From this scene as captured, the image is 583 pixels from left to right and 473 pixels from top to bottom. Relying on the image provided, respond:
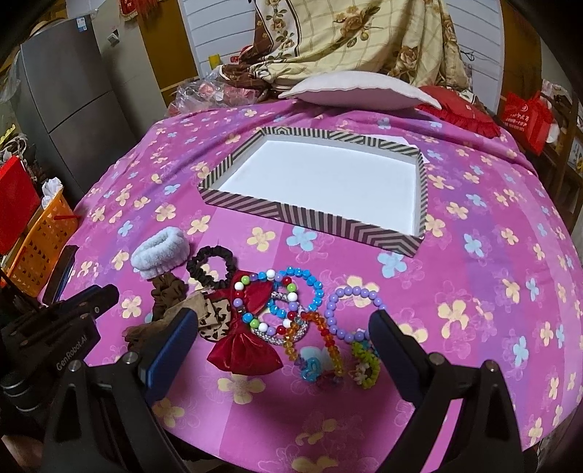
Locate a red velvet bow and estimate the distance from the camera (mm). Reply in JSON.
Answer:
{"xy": [244, 349], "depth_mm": 195}

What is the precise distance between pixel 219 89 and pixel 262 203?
87.5 cm

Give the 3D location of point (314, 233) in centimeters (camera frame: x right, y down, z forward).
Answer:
(4.2, -2.0, 28.5)

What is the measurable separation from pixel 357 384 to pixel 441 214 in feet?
0.884

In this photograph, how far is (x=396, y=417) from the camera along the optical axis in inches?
5.55

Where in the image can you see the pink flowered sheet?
(473,254)

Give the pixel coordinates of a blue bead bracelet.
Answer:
[306, 287]

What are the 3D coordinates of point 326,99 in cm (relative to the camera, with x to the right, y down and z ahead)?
(12.0, -39.5, 48.4)

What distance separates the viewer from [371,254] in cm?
25.4

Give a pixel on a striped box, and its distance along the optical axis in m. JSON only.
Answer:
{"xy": [255, 207], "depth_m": 0.303}

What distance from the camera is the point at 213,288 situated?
9.93 inches

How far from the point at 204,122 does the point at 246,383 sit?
79.2 centimetres

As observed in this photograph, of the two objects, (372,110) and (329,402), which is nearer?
(329,402)

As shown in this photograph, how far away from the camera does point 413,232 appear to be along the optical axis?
0.849 feet

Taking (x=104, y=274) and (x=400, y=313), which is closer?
(x=400, y=313)

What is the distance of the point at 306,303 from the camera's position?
0.755 ft

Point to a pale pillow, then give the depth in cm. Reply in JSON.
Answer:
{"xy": [357, 91], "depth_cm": 43.1}

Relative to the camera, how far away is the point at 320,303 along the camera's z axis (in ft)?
0.729

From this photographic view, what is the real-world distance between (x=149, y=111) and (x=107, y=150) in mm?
510

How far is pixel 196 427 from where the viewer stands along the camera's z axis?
159mm

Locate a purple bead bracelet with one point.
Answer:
(351,313)

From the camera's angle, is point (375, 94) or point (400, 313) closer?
point (400, 313)

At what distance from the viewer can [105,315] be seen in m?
0.252
